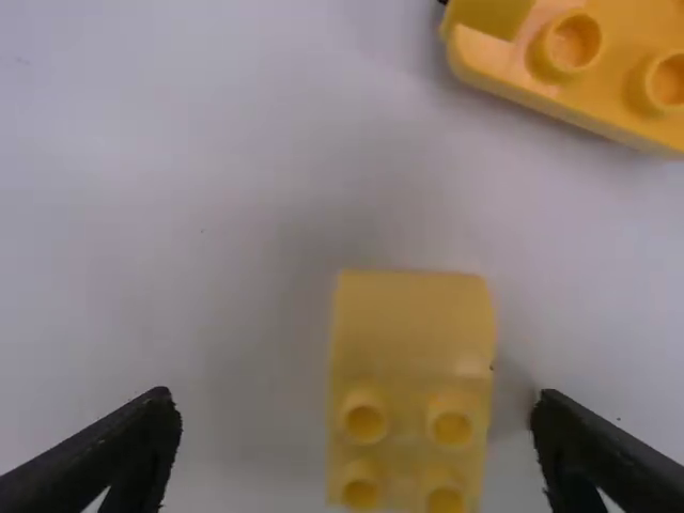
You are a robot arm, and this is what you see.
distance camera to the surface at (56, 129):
96 millimetres
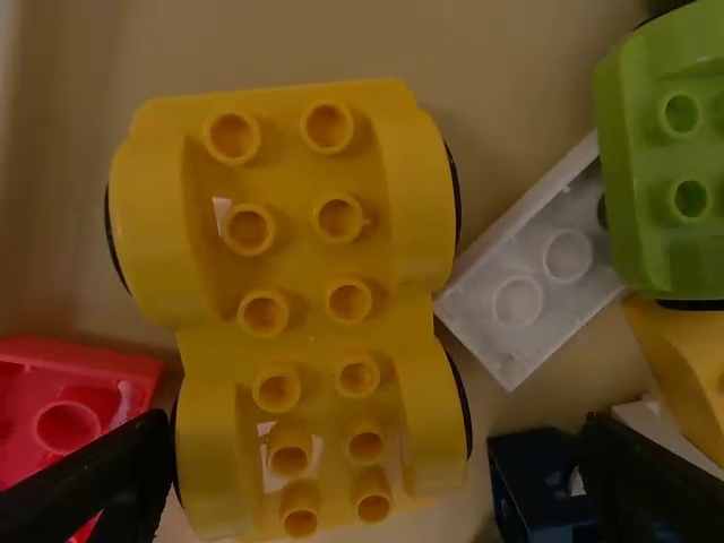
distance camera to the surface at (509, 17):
100 millimetres
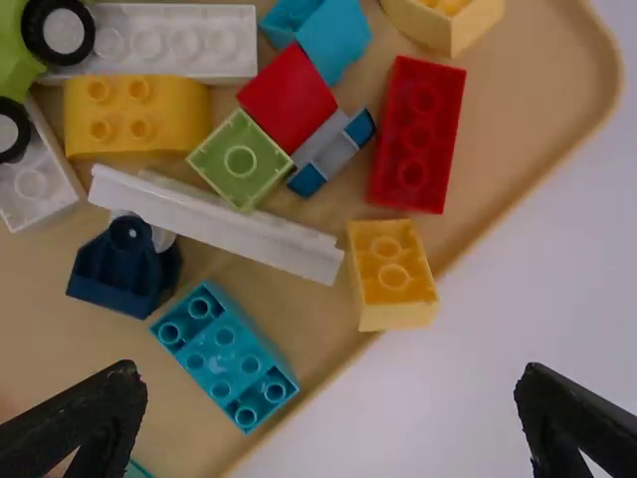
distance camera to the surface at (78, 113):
160 millimetres
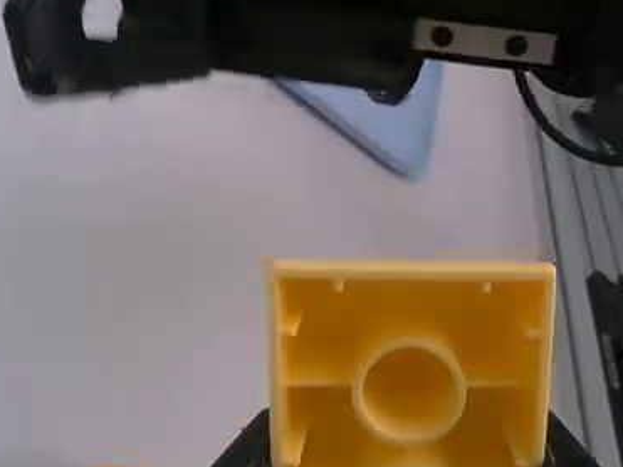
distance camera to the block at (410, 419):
80 millimetres
